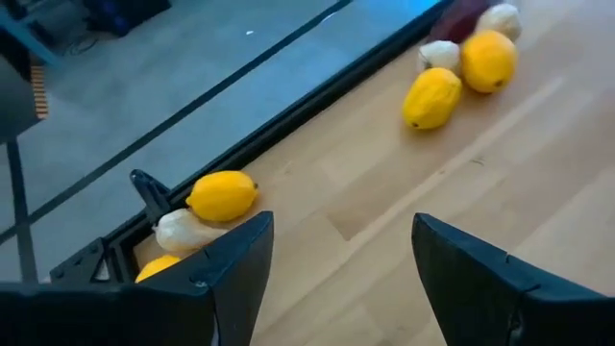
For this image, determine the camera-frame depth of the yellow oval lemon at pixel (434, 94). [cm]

I'd say 30.3 centimetres.

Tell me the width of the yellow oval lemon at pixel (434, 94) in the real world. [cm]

It measures about 4.7 centimetres.

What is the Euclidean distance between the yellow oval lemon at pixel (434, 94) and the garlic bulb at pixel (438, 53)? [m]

The distance is about 0.061 metres.

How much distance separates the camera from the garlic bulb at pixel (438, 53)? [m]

About 0.331 metres.

